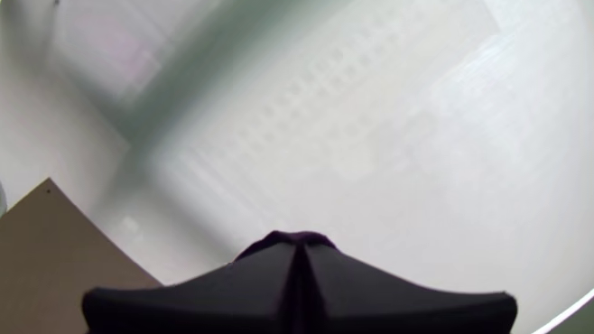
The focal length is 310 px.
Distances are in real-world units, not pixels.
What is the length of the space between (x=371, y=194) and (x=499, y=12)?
38.6 cm

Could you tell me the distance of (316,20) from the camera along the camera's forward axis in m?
0.405

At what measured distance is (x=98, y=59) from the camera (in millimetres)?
428

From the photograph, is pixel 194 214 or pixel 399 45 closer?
pixel 399 45

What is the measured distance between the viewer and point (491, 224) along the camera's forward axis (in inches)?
21.95

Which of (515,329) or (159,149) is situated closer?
(159,149)

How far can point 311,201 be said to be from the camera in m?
0.545

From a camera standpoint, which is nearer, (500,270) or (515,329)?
(500,270)

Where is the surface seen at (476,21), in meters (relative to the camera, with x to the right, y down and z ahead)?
(0.276, -0.225, 0.384)

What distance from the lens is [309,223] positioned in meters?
0.566

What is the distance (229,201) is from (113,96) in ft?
0.930

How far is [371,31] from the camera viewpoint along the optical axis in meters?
0.408

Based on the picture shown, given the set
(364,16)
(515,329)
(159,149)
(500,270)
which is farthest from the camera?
(515,329)

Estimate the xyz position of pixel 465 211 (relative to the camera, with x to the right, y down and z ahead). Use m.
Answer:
(0.330, 0.088, 0.544)

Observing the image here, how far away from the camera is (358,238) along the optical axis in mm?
580

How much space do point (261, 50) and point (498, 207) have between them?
0.538 meters

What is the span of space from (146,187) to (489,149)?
638mm

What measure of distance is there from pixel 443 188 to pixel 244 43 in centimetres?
41.8

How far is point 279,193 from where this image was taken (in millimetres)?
540

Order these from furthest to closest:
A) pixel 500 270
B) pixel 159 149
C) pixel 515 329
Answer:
pixel 515 329 > pixel 500 270 > pixel 159 149

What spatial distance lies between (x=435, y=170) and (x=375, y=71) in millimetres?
205

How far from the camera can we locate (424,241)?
58.0 cm

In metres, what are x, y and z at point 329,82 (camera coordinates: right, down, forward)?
(0.047, -0.125, 0.447)
